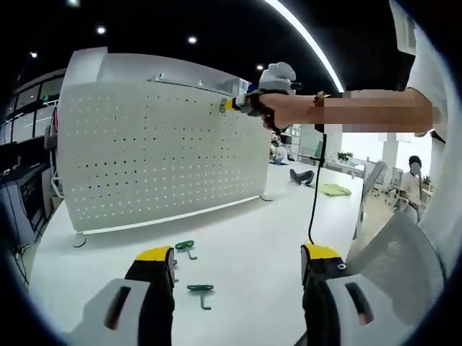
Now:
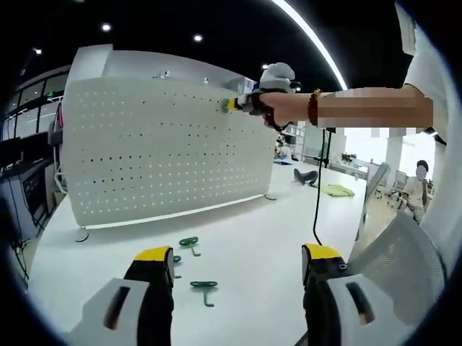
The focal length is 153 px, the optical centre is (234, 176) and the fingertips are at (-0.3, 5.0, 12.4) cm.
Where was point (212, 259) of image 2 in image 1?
[209, 262]
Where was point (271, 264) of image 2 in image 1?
[267, 267]
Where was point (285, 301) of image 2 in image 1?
[283, 303]
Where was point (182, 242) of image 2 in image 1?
[178, 246]
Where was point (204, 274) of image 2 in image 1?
[200, 277]
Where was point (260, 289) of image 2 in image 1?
[257, 291]
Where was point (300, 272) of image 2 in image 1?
[299, 273]
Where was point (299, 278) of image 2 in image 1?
[299, 279]
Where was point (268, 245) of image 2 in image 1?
[265, 247]
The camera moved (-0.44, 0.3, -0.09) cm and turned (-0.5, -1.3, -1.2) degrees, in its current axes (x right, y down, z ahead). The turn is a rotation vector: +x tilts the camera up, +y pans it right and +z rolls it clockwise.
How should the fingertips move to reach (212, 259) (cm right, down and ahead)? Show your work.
In image 1: (209, 262)
Lens distortion: too large to triangulate
Depth ≈ 27.6 cm
Right of the camera ≈ -4.5 cm
Down from the camera ≈ 16.8 cm
Offset = (right, down, depth) − fingertips = (-4.5, 16.8, 27.6) − (-0.3, 5.0, 12.4) = (-4.2, 11.8, 15.2) cm
Between the fingers? no
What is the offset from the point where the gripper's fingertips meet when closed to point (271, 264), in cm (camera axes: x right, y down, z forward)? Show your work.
In image 1: (267, 267)
Lens distortion: too large to triangulate
Depth ≈ 27.0 cm
Right of the camera ≈ 7.4 cm
Down from the camera ≈ 18.1 cm
Offset = (right, down, depth) − fingertips = (7.4, 18.1, 27.0) − (-0.3, 5.0, 12.4) = (7.7, 13.1, 14.6) cm
Between the fingers? no
